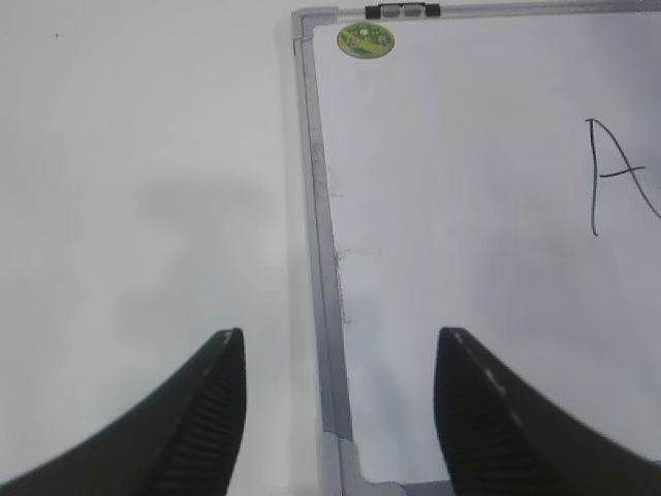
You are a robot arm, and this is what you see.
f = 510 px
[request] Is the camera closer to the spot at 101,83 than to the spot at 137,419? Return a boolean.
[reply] False
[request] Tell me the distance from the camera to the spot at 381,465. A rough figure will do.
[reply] 11 in.
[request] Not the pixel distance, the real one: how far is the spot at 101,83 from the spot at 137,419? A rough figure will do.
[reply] 18 in.
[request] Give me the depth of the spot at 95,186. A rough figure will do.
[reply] 16 in.
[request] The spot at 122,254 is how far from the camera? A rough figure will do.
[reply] 14 in.
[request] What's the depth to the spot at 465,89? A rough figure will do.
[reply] 18 in.
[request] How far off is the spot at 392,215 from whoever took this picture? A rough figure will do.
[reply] 15 in.
